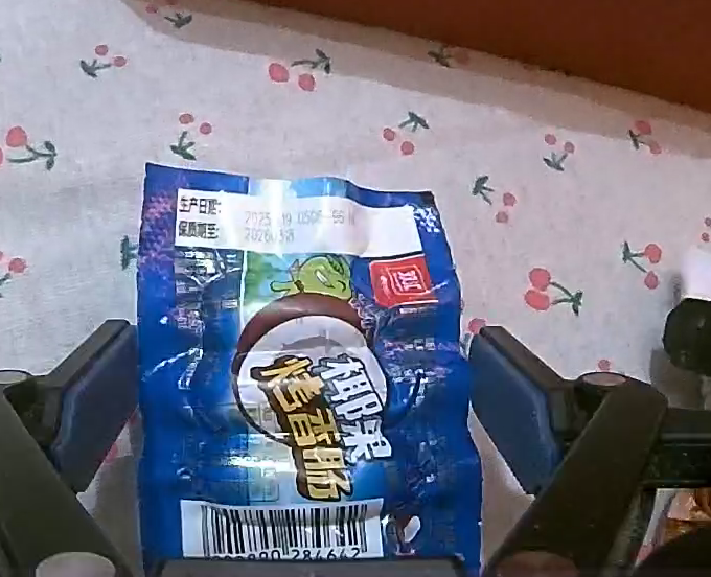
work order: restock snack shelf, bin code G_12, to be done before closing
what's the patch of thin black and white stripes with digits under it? a barcode
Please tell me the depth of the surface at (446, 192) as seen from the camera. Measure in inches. 8.2 in
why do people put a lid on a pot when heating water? it keeps the heat in so the water boils faster.
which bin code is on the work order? G_12
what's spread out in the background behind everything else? it's a whitish cloth with a red cherry print.
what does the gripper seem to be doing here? it seems to be gripping or about to grip a blue snack packet.
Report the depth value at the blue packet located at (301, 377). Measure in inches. 5.8 in
